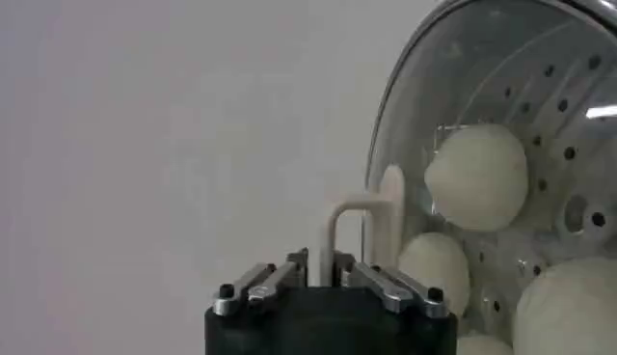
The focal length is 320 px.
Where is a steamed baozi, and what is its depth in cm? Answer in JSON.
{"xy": [476, 177], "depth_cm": 20.7}
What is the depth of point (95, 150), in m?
0.50
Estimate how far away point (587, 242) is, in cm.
16.2
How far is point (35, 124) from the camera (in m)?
0.49
